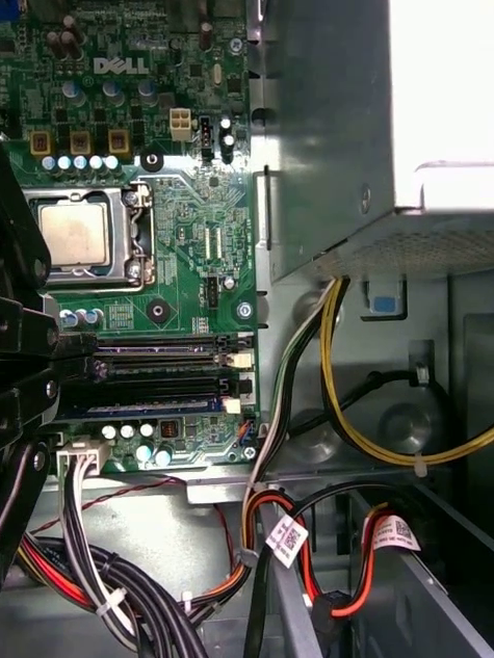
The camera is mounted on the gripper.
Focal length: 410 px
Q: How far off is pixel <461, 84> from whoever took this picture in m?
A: About 0.070 meters.
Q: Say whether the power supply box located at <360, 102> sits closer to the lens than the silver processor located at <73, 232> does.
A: yes
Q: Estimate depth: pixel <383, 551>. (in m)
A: Its depth is about 0.175 meters.
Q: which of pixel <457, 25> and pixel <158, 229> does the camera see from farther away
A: Pixel <158, 229>.
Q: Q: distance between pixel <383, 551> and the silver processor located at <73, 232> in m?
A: approx 0.202 meters
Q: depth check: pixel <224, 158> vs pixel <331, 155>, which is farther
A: Looks like pixel <224, 158>.
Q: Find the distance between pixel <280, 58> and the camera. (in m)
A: About 0.167 meters from the camera.
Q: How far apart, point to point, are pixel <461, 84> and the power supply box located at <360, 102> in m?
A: I'd say 0.020 meters.
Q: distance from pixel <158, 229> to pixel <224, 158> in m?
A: Approximately 0.049 meters.
